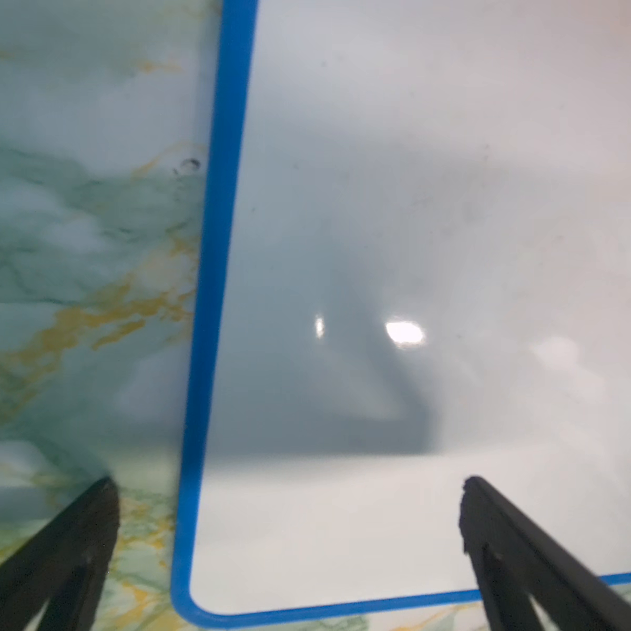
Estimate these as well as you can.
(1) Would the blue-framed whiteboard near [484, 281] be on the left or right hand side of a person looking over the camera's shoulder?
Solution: right
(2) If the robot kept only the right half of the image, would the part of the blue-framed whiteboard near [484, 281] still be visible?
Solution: yes
